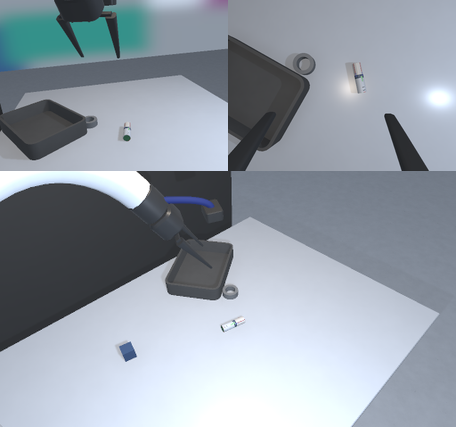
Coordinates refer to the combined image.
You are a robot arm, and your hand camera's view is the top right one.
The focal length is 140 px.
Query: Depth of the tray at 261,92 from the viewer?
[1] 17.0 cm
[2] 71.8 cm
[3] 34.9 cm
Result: [3] 34.9 cm
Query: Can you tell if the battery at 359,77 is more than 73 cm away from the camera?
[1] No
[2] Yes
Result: [1] No
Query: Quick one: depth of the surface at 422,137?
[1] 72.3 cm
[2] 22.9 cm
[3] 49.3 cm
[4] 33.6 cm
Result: [4] 33.6 cm
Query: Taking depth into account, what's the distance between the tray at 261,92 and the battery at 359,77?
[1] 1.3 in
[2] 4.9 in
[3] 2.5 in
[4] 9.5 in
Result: [4] 9.5 in
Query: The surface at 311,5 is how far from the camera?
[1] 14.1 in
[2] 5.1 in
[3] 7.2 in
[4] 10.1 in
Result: [1] 14.1 in
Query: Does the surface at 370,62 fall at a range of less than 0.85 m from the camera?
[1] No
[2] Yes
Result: [2] Yes
